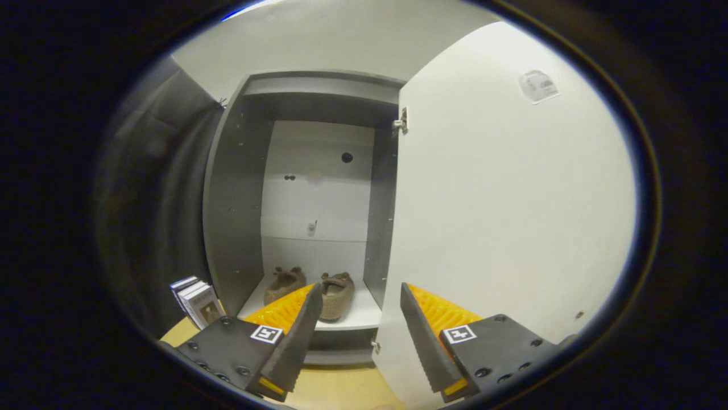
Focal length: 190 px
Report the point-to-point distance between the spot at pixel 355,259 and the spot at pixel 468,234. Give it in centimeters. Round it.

roughly 49 centimeters

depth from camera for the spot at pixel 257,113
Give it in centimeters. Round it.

roughly 36 centimeters

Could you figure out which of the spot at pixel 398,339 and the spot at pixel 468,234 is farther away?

the spot at pixel 398,339

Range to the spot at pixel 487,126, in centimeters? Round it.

roughly 15 centimeters

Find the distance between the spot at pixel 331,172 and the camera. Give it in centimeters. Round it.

roughly 59 centimeters

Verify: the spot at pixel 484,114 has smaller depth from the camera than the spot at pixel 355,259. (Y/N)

Y

